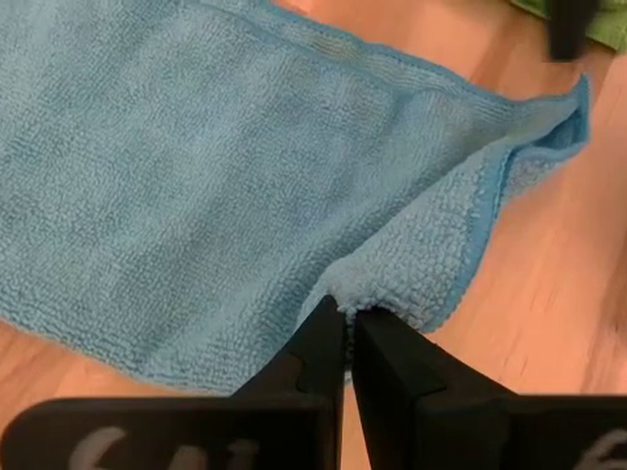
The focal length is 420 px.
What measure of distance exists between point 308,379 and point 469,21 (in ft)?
0.654

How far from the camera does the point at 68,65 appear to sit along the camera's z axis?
165mm

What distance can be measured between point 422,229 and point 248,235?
0.074 m

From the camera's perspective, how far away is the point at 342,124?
0.574 ft

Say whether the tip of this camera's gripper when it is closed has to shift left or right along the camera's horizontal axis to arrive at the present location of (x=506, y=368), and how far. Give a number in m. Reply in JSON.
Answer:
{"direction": "right", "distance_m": 0.066}

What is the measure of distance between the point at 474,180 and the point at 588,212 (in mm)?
112

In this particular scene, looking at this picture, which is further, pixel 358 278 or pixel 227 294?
pixel 227 294

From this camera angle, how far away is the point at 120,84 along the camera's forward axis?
0.546 ft

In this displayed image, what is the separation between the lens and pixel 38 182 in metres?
0.152

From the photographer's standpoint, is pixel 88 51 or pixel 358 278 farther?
pixel 88 51

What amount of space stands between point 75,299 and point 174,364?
4.1 cm

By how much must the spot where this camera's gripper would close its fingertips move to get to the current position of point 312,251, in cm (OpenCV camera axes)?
(-0.8, -1.4, 4.5)

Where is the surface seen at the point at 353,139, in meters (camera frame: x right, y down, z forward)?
(0.016, -0.039, 0.175)

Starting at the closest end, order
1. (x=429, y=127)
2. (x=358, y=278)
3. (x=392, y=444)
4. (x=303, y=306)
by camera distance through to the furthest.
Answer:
1. (x=392, y=444)
2. (x=358, y=278)
3. (x=303, y=306)
4. (x=429, y=127)

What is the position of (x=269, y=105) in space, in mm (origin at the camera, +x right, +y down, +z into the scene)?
(-18, -53, 173)

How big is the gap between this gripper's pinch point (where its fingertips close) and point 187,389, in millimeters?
66

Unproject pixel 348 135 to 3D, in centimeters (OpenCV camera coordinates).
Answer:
(1.4, -4.1, 17.5)

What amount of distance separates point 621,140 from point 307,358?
20.1 centimetres

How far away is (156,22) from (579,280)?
20.7 centimetres

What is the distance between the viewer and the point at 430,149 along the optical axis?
0.172 meters

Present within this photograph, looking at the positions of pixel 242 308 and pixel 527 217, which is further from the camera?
pixel 527 217

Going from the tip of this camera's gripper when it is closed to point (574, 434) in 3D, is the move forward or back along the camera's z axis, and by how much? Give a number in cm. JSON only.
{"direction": "back", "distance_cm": 7.4}

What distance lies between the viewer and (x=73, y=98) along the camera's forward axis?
16.2cm

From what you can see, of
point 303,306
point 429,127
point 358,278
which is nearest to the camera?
point 358,278

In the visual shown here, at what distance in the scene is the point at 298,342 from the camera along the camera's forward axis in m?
0.077

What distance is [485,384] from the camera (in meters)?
0.062

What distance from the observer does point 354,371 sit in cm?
9.1
